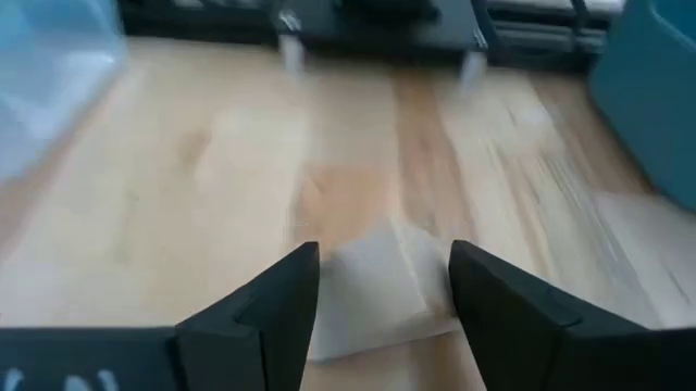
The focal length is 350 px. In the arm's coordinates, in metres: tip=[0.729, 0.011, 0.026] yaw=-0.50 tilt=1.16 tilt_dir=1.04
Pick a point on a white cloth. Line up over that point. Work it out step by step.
White cloth: at (374, 285)
Going straight down, the gripper lands at: (385, 260)
Offset right in the picture ~ -0.003 m
Offset up in the picture ~ -0.005 m
Picture right, in the arm's axes = (cos(yaw), sin(yaw)) = (cos(-0.50), sin(-0.50)) = (0.878, -0.479)
Picture up, in the arm's axes = (-sin(yaw), cos(yaw)) = (0.479, 0.878)
Move = offset right * picture right + offset up * picture up = -0.003 * (0.878, -0.479) + (-0.005) * (0.479, 0.878) = (-0.005, -0.003) m
Goal = tip + move = (0.729, 0.011) + (-0.005, -0.003) = (0.724, 0.008) m
Length of the move = sqrt((-0.005)**2 + (-0.003)**2) = 0.006 m
Lined up already (within 0.02 m)? 0.006 < 0.02, so yes
